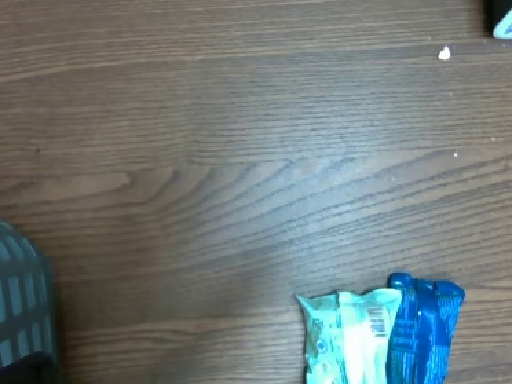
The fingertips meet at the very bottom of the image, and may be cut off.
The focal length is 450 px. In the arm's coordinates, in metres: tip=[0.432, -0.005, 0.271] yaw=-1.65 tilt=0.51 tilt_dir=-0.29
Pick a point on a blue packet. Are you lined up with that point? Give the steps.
Blue packet: at (416, 317)
Going straight down, the gripper lands at: (247, 273)
Gap right in the picture ≈ 0.135 m
Gap up in the picture ≈ -0.033 m
Picture right, in the arm's axes = (cos(yaw), sin(yaw)) = (cos(-1.65), sin(-1.65)) = (-0.079, -0.997)
Picture up, in the arm's axes = (-sin(yaw), cos(yaw)) = (0.997, -0.079)
Move = gap right × picture right + gap up × picture up = 0.135 × (-0.079, -0.997) + (-0.033) × (0.997, -0.079) = (-0.044, -0.132) m
Goal = tip + move = (0.432, -0.005) + (-0.044, -0.132) = (0.388, -0.137) m
Length of the move = √((-0.044)² + (-0.132)²) = 0.139 m
Lined up (within 0.02 m)? 0.139 ≥ 0.02, so no
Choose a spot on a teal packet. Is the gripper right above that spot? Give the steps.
Teal packet: at (348, 320)
Going straight down, the gripper lands at: (247, 273)
Gap right in the picture ≈ 0.079 m
Gap up in the picture ≈ -0.035 m
Picture right, in the arm's axes = (cos(yaw), sin(yaw)) = (cos(-1.65), sin(-1.65)) = (-0.079, -0.997)
Picture up, in the arm's axes = (-sin(yaw), cos(yaw)) = (0.997, -0.079)
Move = gap right × picture right + gap up × picture up = 0.079 × (-0.079, -0.997) + (-0.035) × (0.997, -0.079) = (-0.041, -0.076) m
Goal = tip + move = (0.432, -0.005) + (-0.041, -0.076) = (0.391, -0.081) m
Length of the move = √((-0.041)² + (-0.076)²) = 0.086 m
Lined up (within 0.02 m)? 0.086 ≥ 0.02, so no
